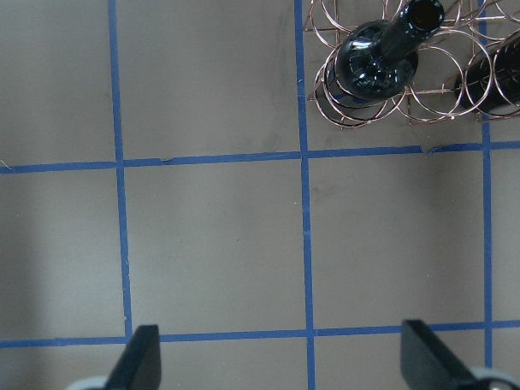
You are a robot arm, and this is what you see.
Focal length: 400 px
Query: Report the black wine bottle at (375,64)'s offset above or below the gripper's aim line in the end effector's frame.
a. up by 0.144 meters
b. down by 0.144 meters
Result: a
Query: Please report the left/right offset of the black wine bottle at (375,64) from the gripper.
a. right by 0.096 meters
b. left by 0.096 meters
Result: a
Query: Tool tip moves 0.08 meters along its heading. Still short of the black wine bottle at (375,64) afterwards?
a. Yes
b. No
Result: a
